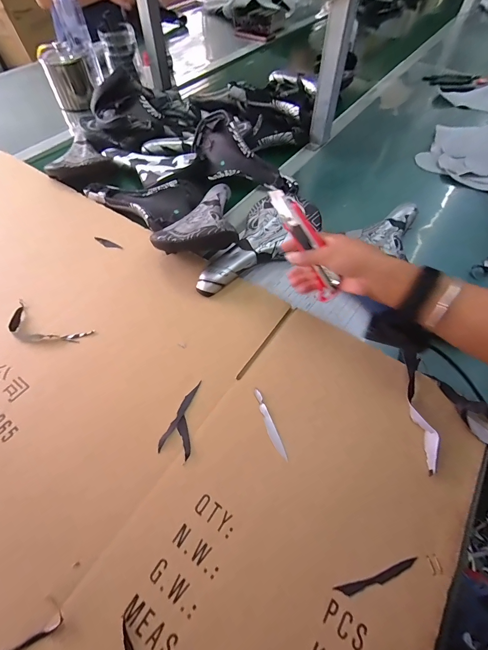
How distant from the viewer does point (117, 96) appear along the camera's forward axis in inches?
30.27

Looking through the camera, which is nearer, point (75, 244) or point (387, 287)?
point (387, 287)

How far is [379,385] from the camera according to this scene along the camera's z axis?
0.41 m

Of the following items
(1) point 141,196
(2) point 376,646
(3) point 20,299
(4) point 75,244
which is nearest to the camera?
(2) point 376,646

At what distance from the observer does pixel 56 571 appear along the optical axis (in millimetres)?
301

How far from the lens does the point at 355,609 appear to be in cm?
28.8

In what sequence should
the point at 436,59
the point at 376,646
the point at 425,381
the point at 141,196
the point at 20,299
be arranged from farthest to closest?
the point at 436,59 → the point at 141,196 → the point at 20,299 → the point at 425,381 → the point at 376,646

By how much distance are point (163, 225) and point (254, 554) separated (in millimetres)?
507

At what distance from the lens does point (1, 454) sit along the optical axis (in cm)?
35.9

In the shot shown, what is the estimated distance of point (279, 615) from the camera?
28.6 cm

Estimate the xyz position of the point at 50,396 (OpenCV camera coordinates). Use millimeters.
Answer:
(-250, 93, 400)

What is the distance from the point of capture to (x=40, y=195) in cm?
61.8

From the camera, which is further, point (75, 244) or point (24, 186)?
point (24, 186)

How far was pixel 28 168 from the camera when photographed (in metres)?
0.67

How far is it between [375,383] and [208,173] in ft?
1.91

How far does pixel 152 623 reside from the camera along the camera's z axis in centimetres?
28.0

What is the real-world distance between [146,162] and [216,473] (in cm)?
65.1

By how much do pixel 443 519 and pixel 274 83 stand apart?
1201 millimetres

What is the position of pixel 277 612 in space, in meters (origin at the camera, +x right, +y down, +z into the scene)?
(0.031, 0.268, 0.287)

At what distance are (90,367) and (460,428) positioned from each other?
0.48 meters

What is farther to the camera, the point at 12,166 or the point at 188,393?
the point at 12,166

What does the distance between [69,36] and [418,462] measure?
1.27m

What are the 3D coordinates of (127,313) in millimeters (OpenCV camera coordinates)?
(-178, -18, 471)
